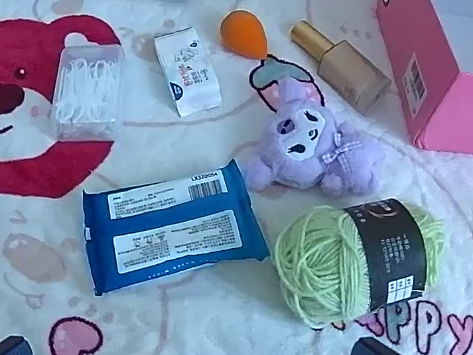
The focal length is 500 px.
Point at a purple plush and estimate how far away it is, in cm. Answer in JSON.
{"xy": [306, 150], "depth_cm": 37.2}
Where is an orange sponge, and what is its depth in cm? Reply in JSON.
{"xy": [243, 34], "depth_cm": 43.5}
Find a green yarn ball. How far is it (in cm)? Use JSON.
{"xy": [320, 258], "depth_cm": 30.2}
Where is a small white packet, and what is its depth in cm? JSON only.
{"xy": [191, 78], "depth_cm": 42.2}
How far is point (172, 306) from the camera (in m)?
0.347
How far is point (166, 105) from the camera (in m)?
0.431
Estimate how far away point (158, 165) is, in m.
0.405
